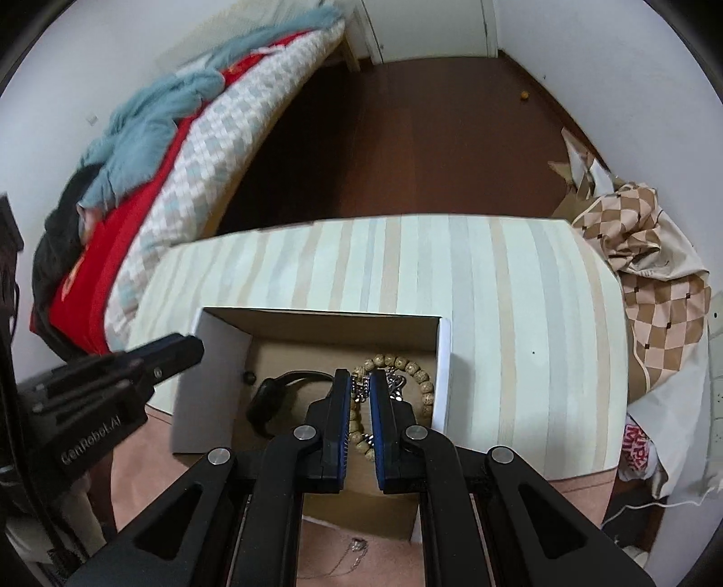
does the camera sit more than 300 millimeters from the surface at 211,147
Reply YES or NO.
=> YES.
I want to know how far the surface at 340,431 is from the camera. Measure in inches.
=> 3.2 inches.
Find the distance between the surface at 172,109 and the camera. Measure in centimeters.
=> 45.4 centimeters.
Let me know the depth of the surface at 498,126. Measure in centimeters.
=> 88.2 centimeters.
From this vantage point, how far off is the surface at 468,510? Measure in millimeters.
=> 46 millimeters.
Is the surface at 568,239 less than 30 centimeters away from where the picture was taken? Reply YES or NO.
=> YES.
